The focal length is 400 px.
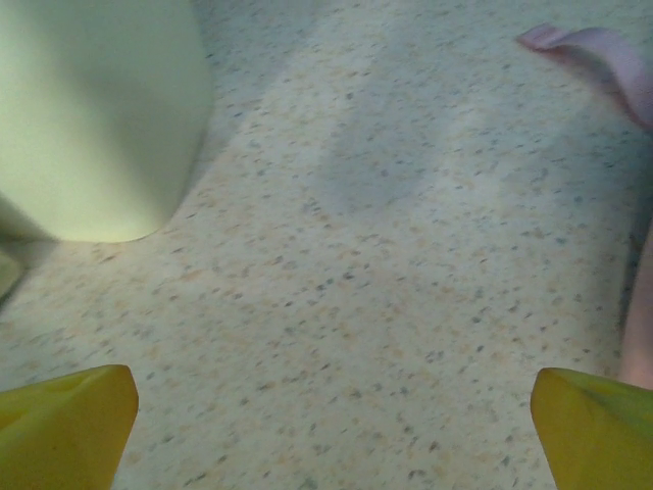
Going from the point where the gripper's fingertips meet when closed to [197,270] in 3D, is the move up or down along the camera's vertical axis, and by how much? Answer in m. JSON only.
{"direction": "up", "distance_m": 0.023}

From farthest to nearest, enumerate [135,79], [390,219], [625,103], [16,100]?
[625,103]
[390,219]
[135,79]
[16,100]

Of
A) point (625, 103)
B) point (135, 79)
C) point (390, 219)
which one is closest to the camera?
point (135, 79)

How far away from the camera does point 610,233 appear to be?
6.76 inches

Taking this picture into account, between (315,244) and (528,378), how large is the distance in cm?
9.6

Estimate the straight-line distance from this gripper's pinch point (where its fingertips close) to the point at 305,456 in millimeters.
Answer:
53

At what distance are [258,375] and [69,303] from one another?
0.085 meters

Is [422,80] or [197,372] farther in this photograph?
[422,80]

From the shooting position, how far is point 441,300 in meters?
0.158

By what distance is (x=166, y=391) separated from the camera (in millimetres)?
143

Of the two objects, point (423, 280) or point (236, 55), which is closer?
point (423, 280)

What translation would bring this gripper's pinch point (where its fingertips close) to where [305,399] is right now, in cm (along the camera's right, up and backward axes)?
(-0.9, -2.1, -4.7)

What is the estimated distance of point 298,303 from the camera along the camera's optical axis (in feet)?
0.520

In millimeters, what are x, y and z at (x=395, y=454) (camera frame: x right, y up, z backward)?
(23, -70, -131)

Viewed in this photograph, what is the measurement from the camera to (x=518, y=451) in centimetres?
13.0

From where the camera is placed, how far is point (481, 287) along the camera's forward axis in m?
0.160

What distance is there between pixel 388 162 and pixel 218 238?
0.290ft

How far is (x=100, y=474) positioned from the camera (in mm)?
81

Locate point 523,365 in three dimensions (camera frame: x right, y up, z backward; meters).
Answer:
(0.072, -0.044, -0.144)

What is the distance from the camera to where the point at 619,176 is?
188 millimetres

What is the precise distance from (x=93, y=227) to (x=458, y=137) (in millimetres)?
177

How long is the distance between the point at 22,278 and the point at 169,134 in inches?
3.45

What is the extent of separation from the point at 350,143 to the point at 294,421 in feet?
0.432

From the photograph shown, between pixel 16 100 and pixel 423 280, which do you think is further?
pixel 423 280

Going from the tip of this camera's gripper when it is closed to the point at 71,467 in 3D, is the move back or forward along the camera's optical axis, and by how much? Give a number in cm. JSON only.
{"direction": "back", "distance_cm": 2.0}

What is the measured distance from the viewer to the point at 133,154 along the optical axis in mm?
150

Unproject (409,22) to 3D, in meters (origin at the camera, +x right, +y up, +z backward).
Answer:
(0.054, 0.143, -0.254)
